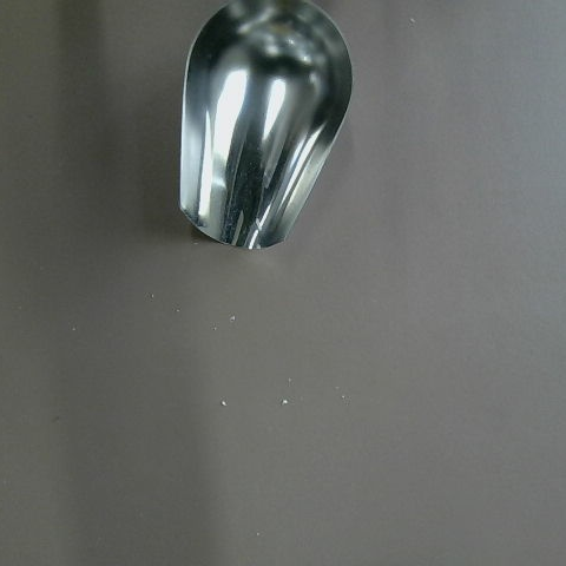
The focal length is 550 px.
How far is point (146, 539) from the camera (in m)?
0.351
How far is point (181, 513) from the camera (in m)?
0.352
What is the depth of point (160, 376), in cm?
35.1
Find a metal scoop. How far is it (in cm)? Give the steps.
Position in the image: (268, 76)
Opposite edges: (183, 120), (340, 127)
Size in pixels = √((340 − 183)² + (127 − 120)²) = 157 px
Physical size ≈ 9.2 cm
Distance = focal length × physical size / size in pixels = 550 × 9.2 / 157 = 32.2 cm
